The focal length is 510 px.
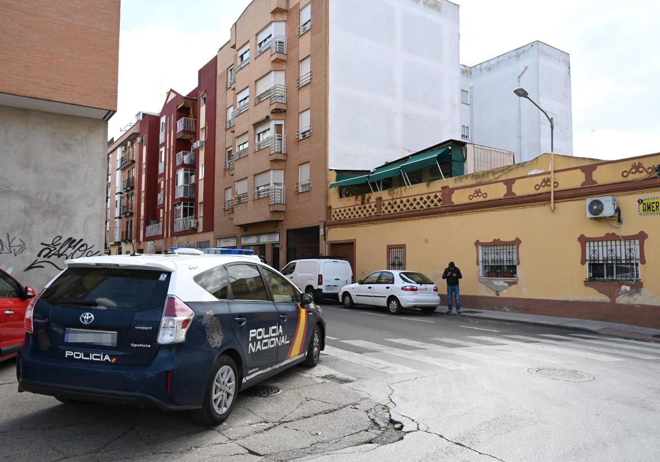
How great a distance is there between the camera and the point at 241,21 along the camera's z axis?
34.7 meters

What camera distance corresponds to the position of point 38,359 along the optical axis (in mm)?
4477

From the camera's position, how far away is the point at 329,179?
26.3 m

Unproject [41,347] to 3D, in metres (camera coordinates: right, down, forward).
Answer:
(-2.58, 1.04, 4.52)

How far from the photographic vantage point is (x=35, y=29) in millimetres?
11602

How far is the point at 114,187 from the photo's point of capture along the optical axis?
6366 cm

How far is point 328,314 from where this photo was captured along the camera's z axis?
16.0 metres

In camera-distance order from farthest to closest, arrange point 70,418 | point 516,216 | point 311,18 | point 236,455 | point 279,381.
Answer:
1. point 311,18
2. point 516,216
3. point 279,381
4. point 70,418
5. point 236,455

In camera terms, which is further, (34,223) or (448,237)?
(448,237)

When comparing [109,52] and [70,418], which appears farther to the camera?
[109,52]

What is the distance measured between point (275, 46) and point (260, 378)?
2752 centimetres

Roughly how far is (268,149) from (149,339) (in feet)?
88.0

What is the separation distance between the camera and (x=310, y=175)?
27.5 metres

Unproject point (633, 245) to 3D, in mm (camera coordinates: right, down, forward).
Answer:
(8605, 413, 14328)

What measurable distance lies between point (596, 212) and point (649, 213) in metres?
1.32

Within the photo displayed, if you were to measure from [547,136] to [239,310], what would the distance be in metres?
35.4

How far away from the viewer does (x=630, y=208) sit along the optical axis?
14.3 metres

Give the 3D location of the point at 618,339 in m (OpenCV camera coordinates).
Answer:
(6.74, 2.54, 11.80)

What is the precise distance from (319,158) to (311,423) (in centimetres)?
2276

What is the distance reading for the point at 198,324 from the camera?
449 centimetres

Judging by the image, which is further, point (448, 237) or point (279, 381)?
point (448, 237)

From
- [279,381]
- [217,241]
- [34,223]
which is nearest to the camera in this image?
[279,381]

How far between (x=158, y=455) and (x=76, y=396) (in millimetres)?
894
